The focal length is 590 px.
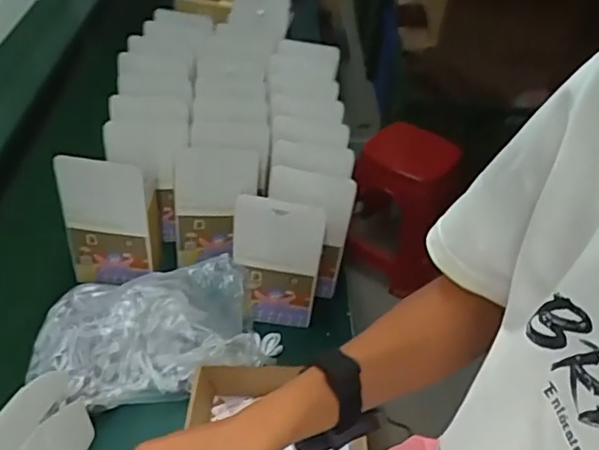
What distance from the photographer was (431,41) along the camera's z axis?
2014 mm

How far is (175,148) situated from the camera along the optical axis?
0.913 metres

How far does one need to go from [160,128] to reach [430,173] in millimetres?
1057

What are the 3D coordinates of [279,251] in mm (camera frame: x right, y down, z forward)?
(-27, 36, 788)

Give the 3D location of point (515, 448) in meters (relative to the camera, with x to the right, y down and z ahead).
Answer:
(0.127, 0.132, 0.347)

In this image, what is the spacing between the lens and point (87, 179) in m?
0.786

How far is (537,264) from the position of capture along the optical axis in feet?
1.174

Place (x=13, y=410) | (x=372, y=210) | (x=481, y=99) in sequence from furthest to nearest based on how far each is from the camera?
(x=481, y=99)
(x=372, y=210)
(x=13, y=410)

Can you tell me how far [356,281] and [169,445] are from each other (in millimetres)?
1406

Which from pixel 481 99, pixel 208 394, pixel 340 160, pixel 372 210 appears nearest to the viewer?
pixel 208 394

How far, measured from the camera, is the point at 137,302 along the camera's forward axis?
2.353 ft

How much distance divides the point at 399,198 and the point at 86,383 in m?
1.190

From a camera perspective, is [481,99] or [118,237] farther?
[481,99]

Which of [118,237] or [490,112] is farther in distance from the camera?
[490,112]

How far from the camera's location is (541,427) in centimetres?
32.7

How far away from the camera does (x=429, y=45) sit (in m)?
2.015

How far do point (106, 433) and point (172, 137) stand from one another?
0.422m

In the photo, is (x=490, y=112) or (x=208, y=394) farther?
(x=490, y=112)

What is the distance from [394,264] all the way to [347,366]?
1.379 metres

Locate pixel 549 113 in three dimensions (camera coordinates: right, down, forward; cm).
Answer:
(14.8, -6.6, 34.7)

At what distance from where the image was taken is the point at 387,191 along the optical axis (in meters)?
1.693

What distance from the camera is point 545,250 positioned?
352 millimetres

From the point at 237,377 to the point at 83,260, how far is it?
30.2 cm
